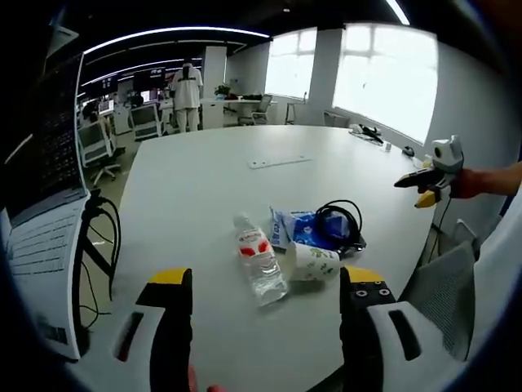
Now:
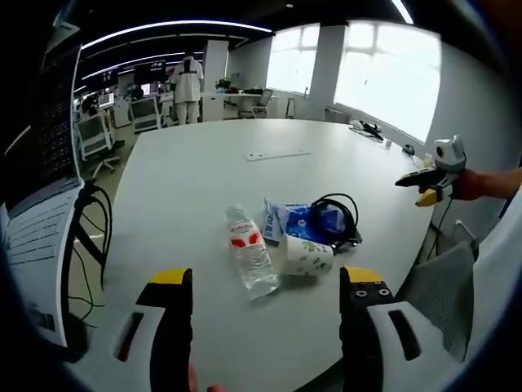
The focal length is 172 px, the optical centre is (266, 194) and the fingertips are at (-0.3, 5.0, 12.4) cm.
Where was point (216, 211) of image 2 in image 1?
[222, 219]
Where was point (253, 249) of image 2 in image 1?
[262, 258]
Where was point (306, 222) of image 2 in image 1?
[311, 229]
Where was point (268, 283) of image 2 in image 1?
[278, 290]
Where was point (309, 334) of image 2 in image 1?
[318, 337]
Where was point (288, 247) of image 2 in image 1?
[296, 255]
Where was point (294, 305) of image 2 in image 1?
[302, 310]
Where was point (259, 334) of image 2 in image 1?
[270, 339]
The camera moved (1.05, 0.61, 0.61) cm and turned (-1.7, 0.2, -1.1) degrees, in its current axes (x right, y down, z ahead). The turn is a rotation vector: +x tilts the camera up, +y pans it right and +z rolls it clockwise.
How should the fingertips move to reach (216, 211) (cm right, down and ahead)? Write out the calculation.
Same point in image 1: (222, 219)
Lens distortion: small
Corrected for the turn = (222, 219) rotated by (1.7, -0.2, 1.1) degrees = (221, 213)
Shift in x = 221 − 216 = 5 px, too small to triangulate
Depth by eye ≈ 36.8 cm
Right of the camera ≈ -11.0 cm
Down from the camera ≈ 3.8 cm
Offset = (right, down, depth) − fingertips = (-11.0, 3.8, 36.8) − (-0.3, 5.0, 12.4) = (-10.7, -1.2, 24.4) cm
Between the fingers? no
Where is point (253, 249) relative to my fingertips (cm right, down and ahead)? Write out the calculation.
Same point in image 1: (262, 258)
Lens distortion: small
Corrected for the turn = (262, 258) rotated by (1.7, -0.2, 1.1) degrees = (260, 252)
Shift in x = 260 − 253 = 7 px, too small to triangulate
Depth by eye ≈ 24.2 cm
Right of the camera ≈ -1.9 cm
Down from the camera ≈ 8.1 cm
Offset = (right, down, depth) − fingertips = (-1.9, 8.1, 24.2) − (-0.3, 5.0, 12.4) = (-1.6, 3.1, 11.8) cm
Between the fingers? no
